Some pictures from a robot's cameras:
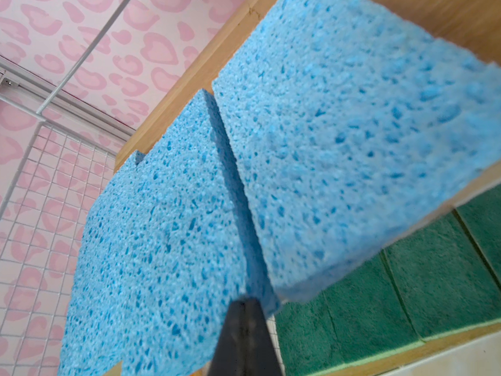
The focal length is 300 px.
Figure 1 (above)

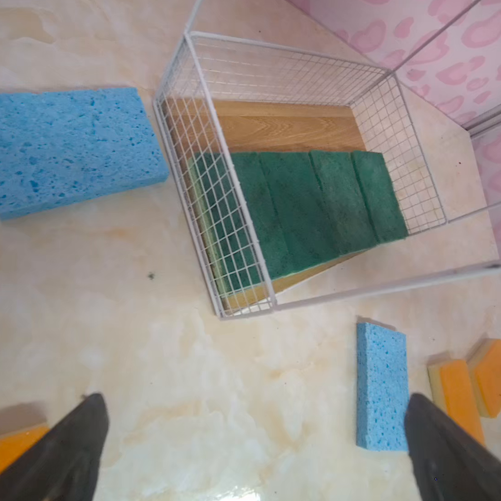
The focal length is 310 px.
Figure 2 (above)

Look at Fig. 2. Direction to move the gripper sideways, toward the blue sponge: left.
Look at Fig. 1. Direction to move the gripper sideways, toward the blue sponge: right.
